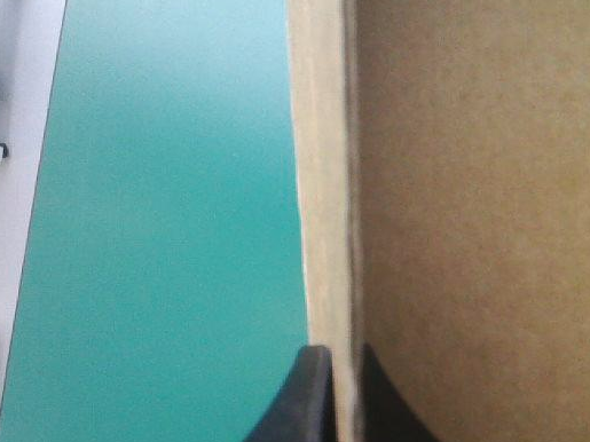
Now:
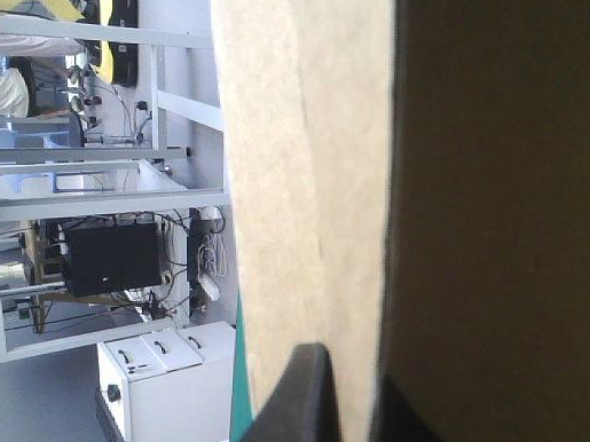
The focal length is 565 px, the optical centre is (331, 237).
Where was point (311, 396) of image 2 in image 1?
on the gripper
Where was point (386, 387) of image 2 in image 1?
on the gripper
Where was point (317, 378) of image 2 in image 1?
on the gripper
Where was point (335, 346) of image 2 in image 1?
moved
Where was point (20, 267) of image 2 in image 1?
out of view
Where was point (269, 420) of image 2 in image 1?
on the gripper
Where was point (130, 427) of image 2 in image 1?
out of view
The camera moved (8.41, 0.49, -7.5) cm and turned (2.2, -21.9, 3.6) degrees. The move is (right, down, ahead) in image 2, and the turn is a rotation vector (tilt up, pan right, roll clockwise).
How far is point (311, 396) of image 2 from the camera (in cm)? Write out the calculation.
Same point in image 1: it moves with the camera, so can't triangulate
Estimated depth ≈ 9.3 cm
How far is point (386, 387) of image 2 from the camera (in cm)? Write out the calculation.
Same point in image 1: it moves with the camera, so can't triangulate
Estimated depth ≈ 9.7 cm
